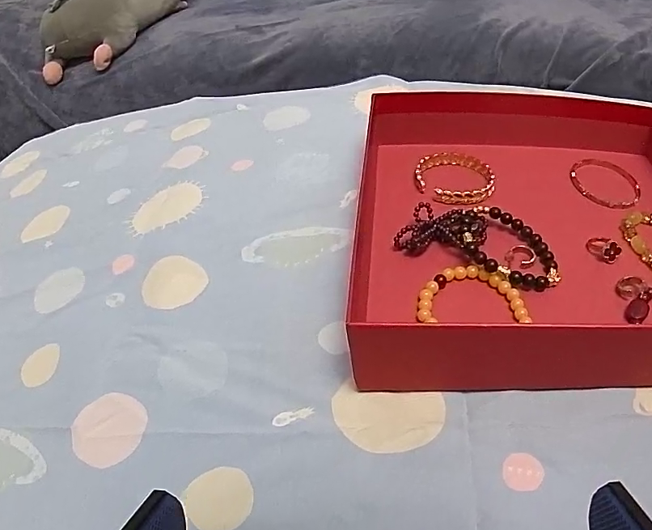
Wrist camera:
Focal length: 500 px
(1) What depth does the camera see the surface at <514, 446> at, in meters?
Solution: 0.201 meters.
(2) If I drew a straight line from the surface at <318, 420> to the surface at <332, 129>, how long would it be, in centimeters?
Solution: 28.9 centimeters.
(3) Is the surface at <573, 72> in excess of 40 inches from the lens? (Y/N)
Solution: N.
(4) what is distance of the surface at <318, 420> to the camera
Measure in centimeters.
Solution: 22.7 centimeters.
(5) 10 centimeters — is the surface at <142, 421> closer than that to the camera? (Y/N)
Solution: N.
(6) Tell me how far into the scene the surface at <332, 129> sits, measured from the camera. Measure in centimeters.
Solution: 44.0 centimeters.
